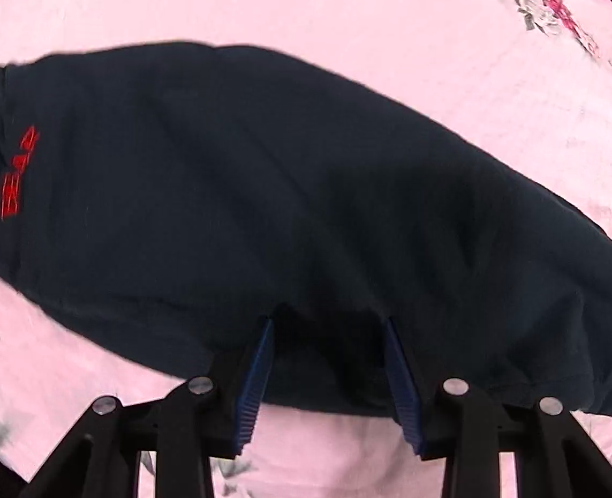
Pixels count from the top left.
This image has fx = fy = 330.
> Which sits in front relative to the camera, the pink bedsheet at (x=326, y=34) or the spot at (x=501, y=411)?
the spot at (x=501, y=411)
